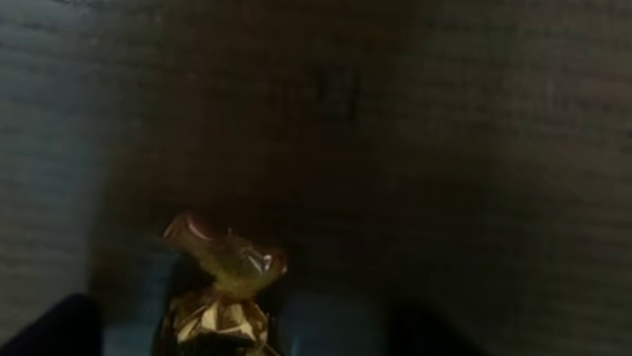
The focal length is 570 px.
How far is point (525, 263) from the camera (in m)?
0.096
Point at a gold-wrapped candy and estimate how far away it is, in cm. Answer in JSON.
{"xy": [216, 324], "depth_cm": 8.4}
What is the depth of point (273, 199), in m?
0.093
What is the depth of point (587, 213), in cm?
9.3
